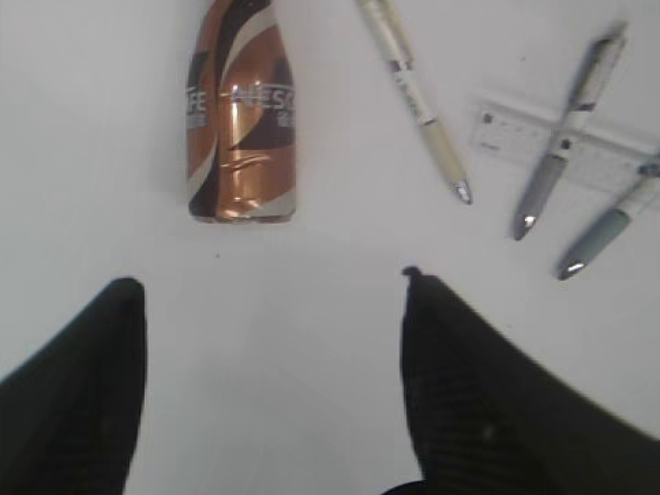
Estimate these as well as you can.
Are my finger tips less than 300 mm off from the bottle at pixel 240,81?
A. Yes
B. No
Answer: A
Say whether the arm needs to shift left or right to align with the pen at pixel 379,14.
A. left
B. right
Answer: B
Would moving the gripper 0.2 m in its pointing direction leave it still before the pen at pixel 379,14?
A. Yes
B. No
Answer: A
